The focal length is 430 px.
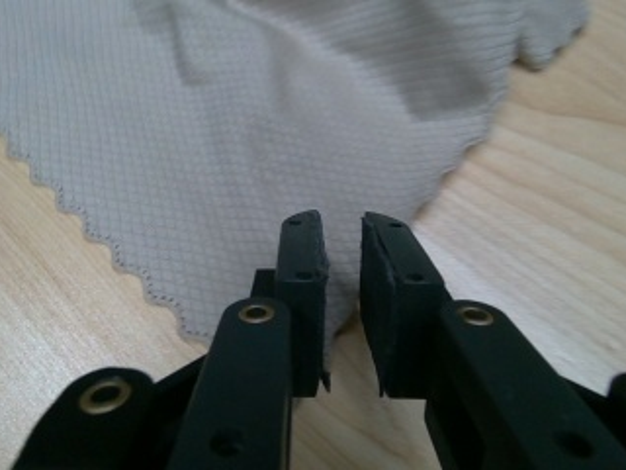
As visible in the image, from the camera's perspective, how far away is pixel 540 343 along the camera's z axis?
11.2 cm

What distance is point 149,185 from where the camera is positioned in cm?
12.8

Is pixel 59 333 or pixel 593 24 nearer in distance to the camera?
pixel 59 333

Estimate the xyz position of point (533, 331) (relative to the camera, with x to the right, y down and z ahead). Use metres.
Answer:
(0.058, 0.026, 0.113)

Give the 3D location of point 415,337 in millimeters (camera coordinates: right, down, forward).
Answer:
(17, 17, 73)

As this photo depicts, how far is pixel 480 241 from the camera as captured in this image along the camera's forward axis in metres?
0.123

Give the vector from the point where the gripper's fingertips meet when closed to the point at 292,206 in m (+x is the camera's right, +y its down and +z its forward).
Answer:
(-0.013, -0.015, 0.014)

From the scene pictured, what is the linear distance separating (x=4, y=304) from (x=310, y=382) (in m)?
0.092

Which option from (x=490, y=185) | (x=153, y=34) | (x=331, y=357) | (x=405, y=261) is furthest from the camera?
(x=153, y=34)

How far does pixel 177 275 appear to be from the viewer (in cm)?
11.7

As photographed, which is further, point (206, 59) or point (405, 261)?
point (206, 59)

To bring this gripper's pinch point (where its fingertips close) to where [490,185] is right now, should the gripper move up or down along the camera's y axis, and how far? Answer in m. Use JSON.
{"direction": "up", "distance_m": 0.022}

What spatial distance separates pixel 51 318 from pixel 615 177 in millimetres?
170

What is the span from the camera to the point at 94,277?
0.382ft

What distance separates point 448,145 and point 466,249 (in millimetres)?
35

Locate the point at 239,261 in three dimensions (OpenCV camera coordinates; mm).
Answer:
(-20, 7, 119)

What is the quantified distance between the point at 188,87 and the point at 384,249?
9.8 cm

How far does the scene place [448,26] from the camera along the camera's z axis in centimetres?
14.4

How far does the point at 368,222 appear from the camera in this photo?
9.4cm

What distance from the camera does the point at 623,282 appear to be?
119mm

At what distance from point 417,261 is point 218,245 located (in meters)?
0.063

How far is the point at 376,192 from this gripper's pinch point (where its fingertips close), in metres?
0.028

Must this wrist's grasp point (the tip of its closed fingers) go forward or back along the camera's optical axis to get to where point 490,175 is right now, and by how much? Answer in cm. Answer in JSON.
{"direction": "forward", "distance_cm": 2.0}

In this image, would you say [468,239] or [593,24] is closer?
[468,239]

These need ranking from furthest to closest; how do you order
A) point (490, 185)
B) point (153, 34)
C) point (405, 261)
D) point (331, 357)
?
point (153, 34) > point (490, 185) > point (331, 357) > point (405, 261)

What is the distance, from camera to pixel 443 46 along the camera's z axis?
5.66 inches

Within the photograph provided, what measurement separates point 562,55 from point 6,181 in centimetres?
19.1
